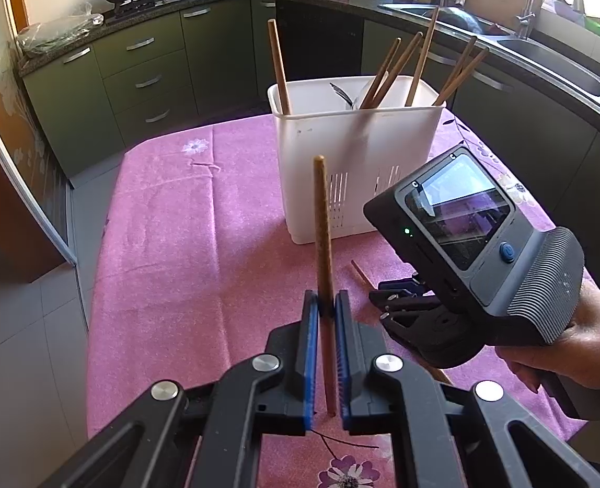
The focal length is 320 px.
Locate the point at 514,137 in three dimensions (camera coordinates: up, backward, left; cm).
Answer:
(26.8, -66.2, -55.2)

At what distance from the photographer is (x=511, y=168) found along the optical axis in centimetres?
71.6

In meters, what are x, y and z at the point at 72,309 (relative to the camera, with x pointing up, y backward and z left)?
(-0.286, -1.068, 0.941)

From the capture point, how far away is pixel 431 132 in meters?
0.25

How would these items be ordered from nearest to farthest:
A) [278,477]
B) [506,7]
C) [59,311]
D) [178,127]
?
[278,477]
[506,7]
[59,311]
[178,127]

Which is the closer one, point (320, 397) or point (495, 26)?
point (320, 397)

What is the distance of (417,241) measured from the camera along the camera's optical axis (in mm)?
154

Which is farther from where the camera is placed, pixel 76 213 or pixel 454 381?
pixel 76 213

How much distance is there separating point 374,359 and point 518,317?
90 mm

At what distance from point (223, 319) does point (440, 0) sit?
4.592 feet

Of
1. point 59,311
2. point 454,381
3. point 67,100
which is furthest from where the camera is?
point 67,100

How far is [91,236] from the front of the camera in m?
1.31

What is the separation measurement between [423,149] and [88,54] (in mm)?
1623

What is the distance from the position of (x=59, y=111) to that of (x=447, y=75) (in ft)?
5.62

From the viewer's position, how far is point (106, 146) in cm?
150.3

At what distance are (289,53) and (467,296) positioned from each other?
153.1 centimetres

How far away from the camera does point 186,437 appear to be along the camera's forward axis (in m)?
0.07

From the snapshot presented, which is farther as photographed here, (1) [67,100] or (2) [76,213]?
(2) [76,213]

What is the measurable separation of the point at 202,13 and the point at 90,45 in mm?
599

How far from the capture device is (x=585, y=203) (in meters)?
0.55

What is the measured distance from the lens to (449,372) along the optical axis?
9.78 inches

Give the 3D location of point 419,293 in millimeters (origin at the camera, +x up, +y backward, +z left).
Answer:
(-41, -250, -97)

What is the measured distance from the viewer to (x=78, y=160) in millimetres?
1446
